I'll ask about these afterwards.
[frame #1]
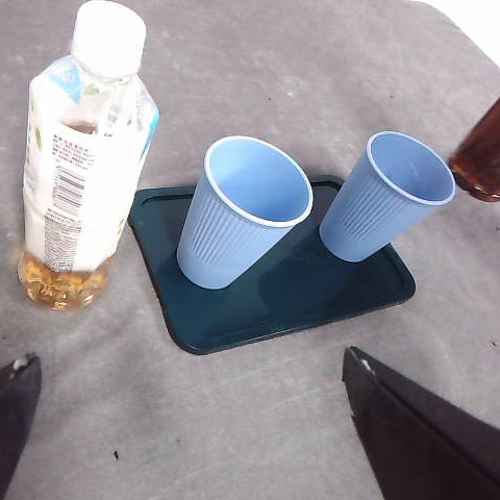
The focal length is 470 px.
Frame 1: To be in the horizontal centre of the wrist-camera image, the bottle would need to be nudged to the right.
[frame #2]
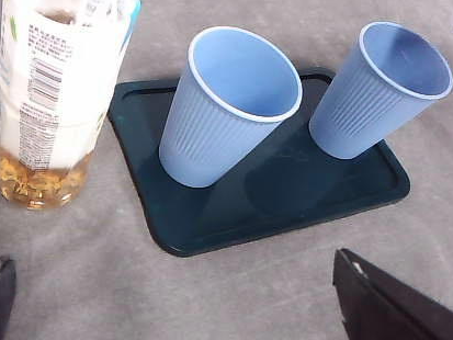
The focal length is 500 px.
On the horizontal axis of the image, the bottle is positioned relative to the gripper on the left.
